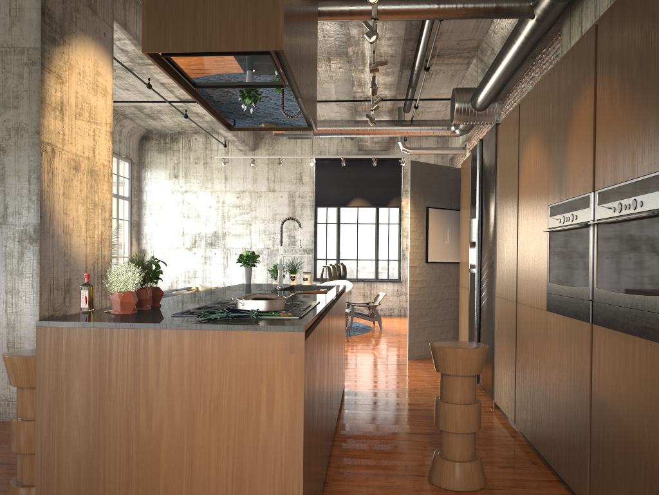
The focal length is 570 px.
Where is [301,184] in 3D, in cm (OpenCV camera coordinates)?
(-80, -233, 1639)

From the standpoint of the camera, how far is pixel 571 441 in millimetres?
3746

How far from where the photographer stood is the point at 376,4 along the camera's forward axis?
5068 mm

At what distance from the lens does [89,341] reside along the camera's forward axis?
2613 millimetres

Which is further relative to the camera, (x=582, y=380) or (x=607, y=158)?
(x=582, y=380)

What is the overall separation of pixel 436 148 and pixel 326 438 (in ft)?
34.2

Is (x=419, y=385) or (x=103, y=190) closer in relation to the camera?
(x=103, y=190)

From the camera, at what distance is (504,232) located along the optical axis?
225 inches

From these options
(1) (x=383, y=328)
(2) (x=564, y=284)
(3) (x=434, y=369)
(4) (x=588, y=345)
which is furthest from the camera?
(1) (x=383, y=328)

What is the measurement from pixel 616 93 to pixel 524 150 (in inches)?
73.0

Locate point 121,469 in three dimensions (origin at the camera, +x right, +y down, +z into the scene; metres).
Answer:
(-0.95, 0.93, 2.61)

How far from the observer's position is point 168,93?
42.3 ft

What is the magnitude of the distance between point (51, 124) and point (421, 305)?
5833mm

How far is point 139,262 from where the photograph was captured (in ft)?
10.6

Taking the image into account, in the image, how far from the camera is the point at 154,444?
102 inches

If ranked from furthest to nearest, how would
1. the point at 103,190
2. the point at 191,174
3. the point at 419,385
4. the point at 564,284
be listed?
the point at 191,174 → the point at 419,385 → the point at 103,190 → the point at 564,284

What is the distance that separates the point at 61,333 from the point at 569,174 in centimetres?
324

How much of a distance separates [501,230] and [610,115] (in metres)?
2.67

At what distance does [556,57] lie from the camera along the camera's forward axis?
22.8 feet

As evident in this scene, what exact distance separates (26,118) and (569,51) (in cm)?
472

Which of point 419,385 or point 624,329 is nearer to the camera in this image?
point 624,329

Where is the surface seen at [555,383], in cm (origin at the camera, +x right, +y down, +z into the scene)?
(162, 84, 408)

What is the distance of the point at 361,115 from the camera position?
481 inches
